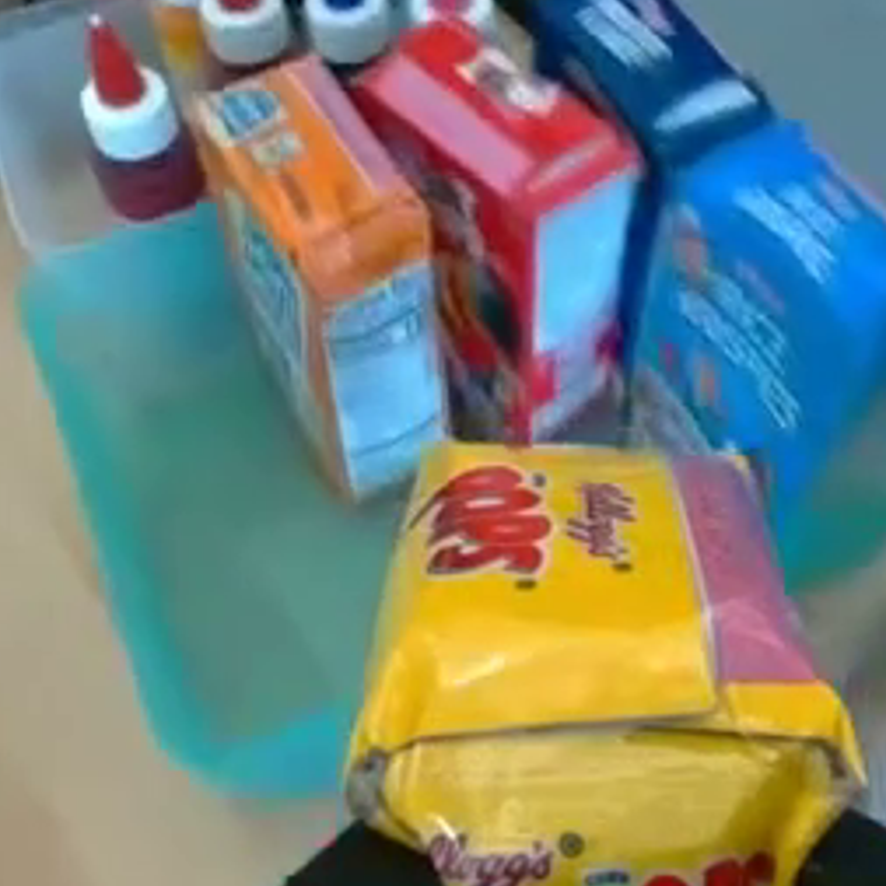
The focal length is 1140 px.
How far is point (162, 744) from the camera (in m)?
0.349
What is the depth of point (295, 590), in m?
0.382
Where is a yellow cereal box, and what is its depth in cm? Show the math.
Pixel: (600, 751)
Edge pixels: (404, 840), (814, 840)
Apparent span = 814 − 404 = 410 px
Real span ≈ 3.0 cm
Distance from the camera = focal length × real span ÷ apparent span = 1140 × 3.0 ÷ 410 = 8.3 cm
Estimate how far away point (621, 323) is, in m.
0.364
